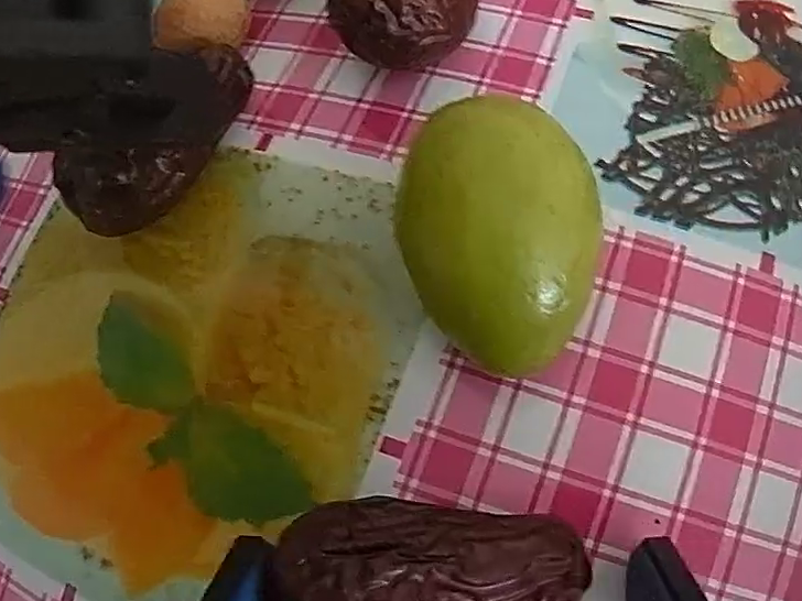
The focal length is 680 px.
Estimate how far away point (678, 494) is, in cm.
12.9
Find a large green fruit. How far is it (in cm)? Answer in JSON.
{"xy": [496, 203], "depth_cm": 11.4}
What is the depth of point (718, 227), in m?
0.143
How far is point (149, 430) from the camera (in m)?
0.143
